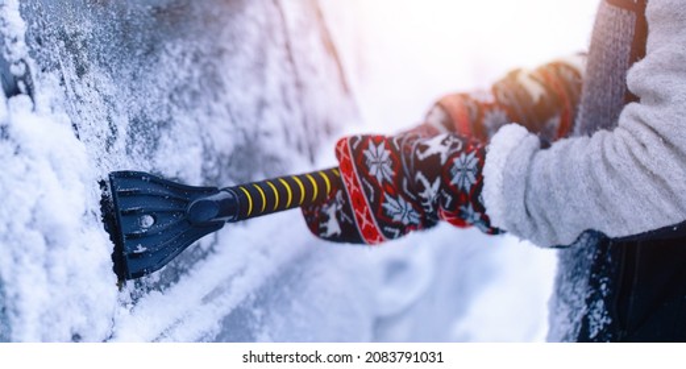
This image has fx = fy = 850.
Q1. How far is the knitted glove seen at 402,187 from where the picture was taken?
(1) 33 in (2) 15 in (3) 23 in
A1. (1)

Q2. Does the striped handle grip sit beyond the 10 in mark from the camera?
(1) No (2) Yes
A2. (2)

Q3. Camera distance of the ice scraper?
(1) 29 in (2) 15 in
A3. (1)

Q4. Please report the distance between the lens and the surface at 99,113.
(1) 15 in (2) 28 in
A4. (2)

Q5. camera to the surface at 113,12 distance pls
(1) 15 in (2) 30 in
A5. (2)

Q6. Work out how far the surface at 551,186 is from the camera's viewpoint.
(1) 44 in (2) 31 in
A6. (2)

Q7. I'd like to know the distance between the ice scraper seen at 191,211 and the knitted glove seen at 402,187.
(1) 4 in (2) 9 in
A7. (2)

